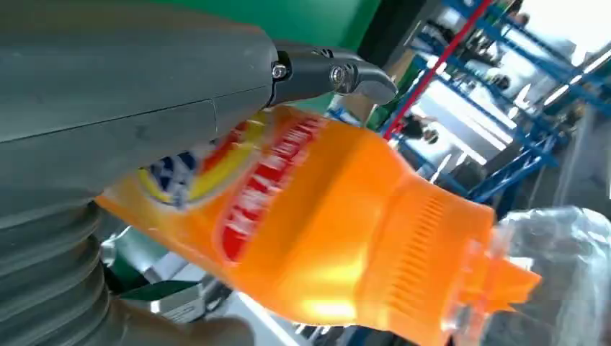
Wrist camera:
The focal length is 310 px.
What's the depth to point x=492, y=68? Approx. 9 feet.
